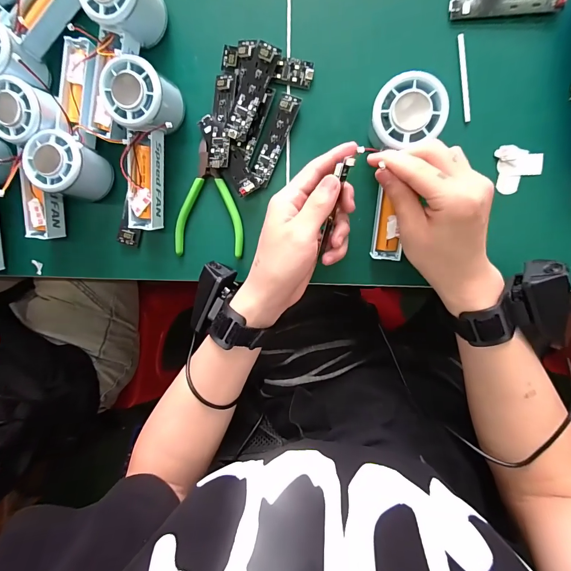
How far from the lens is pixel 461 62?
29.1 centimetres

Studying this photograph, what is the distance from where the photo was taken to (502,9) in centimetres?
27.7

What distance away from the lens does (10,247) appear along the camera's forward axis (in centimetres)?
39.0

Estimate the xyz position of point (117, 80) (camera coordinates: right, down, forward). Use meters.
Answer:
(-0.148, -0.181, 0.278)

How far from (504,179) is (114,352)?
2.095ft

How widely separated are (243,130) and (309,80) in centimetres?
8.1

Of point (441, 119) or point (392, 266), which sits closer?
point (441, 119)

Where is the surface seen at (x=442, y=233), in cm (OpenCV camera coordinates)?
(11.6, -3.9, 23.6)

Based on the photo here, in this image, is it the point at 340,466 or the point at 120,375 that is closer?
the point at 340,466

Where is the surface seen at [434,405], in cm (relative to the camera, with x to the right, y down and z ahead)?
(17.1, 13.6, 37.2)

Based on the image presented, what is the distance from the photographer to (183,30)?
322 mm

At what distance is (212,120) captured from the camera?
327mm

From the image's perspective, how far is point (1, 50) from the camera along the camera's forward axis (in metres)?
0.29

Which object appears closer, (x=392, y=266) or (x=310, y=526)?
(x=310, y=526)

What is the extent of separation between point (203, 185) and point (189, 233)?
56mm

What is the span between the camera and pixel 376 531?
24.2 cm

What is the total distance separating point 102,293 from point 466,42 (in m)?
0.60

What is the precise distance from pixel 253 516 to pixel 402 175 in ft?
0.94

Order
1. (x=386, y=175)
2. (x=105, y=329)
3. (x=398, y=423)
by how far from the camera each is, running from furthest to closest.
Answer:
(x=105, y=329)
(x=398, y=423)
(x=386, y=175)

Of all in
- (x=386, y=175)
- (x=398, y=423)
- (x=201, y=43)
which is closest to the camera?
(x=386, y=175)

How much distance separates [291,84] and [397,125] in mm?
125

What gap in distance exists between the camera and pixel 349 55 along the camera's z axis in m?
0.31

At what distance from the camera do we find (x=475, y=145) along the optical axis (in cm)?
30.5
